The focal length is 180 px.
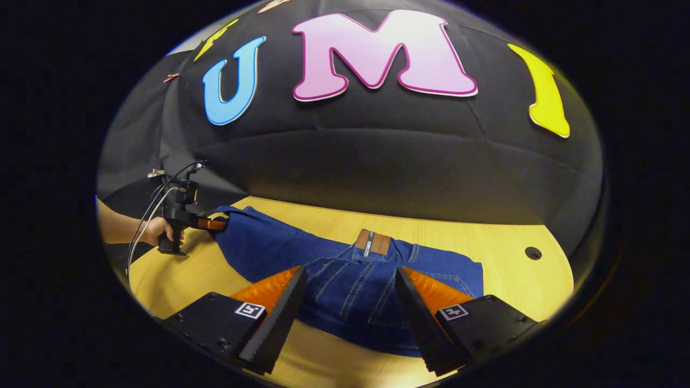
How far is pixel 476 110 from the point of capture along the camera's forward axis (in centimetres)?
21.6

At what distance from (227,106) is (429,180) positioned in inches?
23.80

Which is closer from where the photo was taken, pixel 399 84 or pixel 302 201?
pixel 399 84

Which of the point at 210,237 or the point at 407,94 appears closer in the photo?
the point at 407,94

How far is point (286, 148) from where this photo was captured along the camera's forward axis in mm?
410

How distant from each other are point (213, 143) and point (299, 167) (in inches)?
16.17

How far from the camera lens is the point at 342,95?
0.942 ft

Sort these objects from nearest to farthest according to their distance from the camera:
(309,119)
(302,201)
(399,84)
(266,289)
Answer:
1. (266,289)
2. (399,84)
3. (309,119)
4. (302,201)

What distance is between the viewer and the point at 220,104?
350 mm

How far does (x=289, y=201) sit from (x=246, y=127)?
30.1 cm

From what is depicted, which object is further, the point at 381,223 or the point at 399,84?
the point at 381,223

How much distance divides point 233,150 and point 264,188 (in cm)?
19.4

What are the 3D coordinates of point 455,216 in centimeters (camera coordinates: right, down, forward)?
(28.1, 5.2, 37.5)

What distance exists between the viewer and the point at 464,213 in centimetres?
35.9

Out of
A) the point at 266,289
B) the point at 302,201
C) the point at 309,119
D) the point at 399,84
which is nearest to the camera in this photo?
the point at 266,289

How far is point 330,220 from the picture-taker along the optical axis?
452 mm

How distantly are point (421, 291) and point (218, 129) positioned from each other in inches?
27.14

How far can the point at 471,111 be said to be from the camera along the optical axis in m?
0.222

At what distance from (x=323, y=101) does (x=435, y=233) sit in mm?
418

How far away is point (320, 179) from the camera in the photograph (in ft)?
1.452

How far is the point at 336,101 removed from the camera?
0.300 m

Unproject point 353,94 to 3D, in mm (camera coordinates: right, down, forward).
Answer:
(16, -231, 281)

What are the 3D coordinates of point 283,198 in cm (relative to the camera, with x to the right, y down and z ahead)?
(-20.9, 0.1, 54.8)
